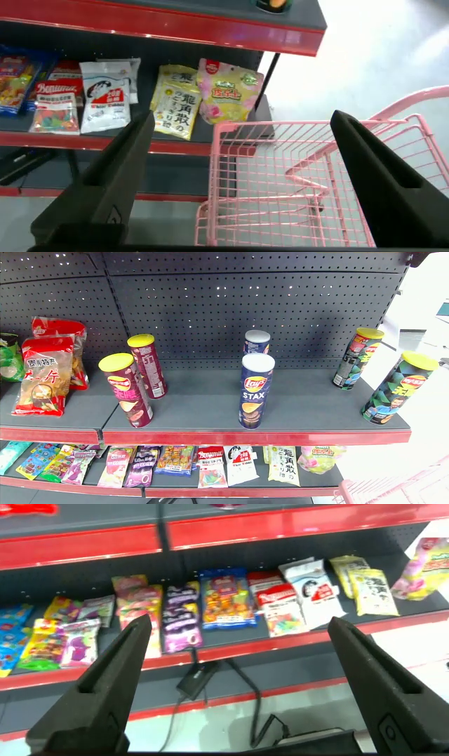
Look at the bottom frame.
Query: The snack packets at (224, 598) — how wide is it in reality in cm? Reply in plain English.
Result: Somewhere near 16.5 centimeters.
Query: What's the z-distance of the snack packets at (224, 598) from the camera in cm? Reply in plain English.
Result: Approximately 74.2 centimeters.
